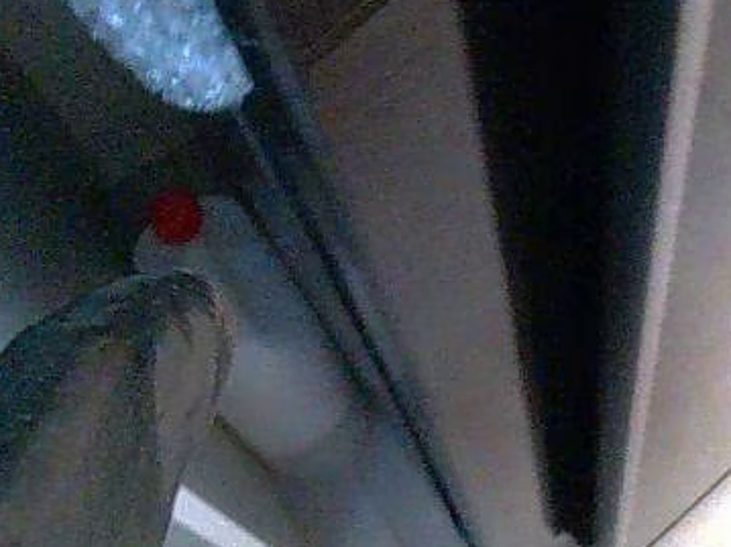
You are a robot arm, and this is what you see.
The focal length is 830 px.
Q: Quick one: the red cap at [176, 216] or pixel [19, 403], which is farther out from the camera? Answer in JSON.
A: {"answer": "red cap at [176, 216]"}
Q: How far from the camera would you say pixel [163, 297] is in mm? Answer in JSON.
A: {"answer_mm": 91}
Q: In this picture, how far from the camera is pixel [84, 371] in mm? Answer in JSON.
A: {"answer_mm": 73}
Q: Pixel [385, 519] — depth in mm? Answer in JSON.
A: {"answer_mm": 797}
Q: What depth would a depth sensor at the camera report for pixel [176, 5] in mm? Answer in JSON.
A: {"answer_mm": 202}
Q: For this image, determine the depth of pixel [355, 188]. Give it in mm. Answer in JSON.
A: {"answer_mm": 202}
